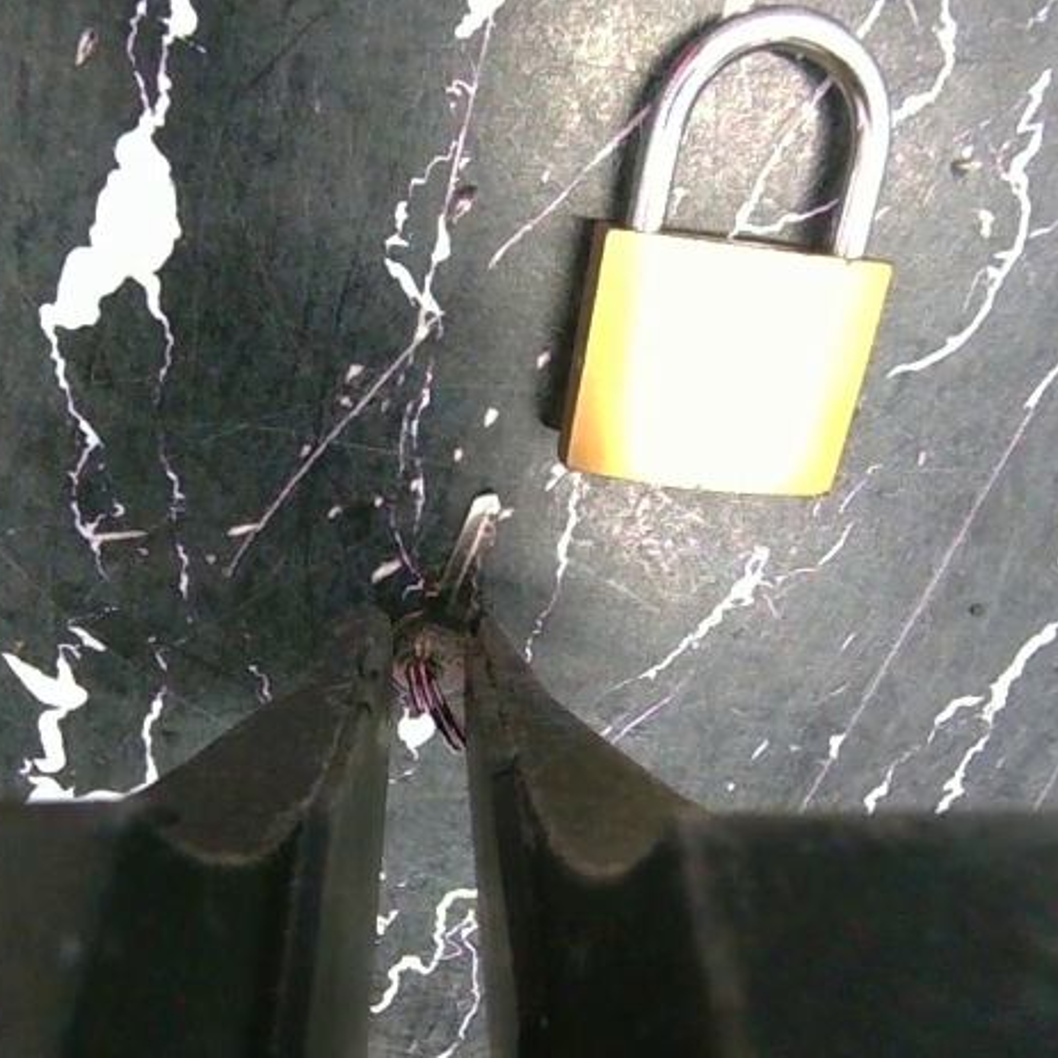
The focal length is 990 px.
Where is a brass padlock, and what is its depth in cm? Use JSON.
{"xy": [725, 325], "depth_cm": 12.0}
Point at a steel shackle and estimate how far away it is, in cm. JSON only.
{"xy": [798, 30], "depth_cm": 11.5}
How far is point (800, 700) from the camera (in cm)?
15.8
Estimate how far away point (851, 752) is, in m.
0.163
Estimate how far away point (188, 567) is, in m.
0.145
